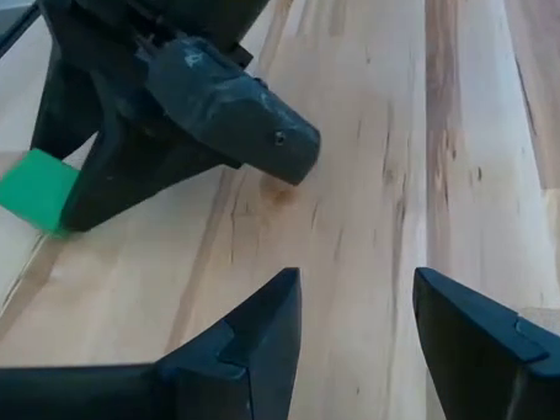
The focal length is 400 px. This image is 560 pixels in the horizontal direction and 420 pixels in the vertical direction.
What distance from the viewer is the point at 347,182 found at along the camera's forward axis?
6.80 inches

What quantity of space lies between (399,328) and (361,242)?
0.121 ft

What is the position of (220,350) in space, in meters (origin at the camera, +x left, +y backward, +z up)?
(0.009, -0.064, -0.022)

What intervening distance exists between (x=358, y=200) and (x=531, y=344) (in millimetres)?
110

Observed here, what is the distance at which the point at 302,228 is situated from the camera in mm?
166

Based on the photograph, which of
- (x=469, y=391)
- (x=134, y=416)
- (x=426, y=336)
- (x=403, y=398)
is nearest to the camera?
(x=134, y=416)

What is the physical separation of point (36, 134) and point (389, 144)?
16.9 cm

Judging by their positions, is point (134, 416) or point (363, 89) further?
point (363, 89)

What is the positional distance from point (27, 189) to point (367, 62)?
0.585 feet

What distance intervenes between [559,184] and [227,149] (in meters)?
0.126

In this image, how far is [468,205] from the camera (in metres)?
0.150

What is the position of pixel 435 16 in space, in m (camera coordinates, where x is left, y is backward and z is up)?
(-0.090, -0.224, 0.112)

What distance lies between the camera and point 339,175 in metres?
0.176

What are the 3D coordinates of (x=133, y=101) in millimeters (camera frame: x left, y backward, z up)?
(48, -140, 36)

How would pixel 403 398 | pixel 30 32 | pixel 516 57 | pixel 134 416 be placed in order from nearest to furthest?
pixel 134 416 → pixel 403 398 → pixel 516 57 → pixel 30 32

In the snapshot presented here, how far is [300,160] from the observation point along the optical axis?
13.7 centimetres

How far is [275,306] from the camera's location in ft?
0.267

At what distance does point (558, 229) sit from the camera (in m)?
0.134

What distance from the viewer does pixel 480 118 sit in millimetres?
173

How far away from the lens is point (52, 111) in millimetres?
202

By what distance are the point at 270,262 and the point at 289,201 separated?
0.030 meters

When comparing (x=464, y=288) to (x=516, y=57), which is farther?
(x=516, y=57)

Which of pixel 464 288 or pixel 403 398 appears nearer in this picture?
pixel 464 288
